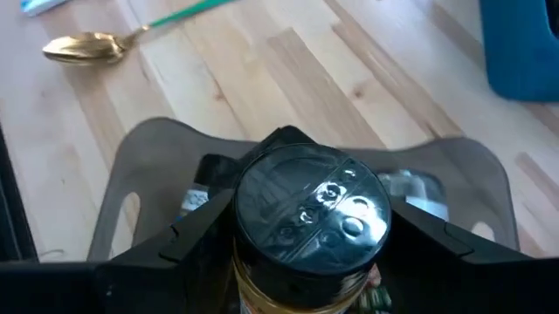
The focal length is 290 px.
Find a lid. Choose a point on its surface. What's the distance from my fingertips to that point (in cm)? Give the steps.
Where the fingertips would meet: pixel (306, 203), depth ≈ 10.9 cm
Lid: pixel (313, 205), depth ≈ 8.1 cm
Forward = object depth - fingertip depth = 8.1 - 10.9 = -2.8 cm
Right of the fingertips ≈ -0.1 cm
Down from the fingertips ≈ -0.4 cm
Total distance = √(forward² + right² + down²) = √((-2.8)² + (-0.1)² + (-0.4)²) = 2.8 cm
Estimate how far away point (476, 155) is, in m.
0.22
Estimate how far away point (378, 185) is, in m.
0.09
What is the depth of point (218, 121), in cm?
24.4
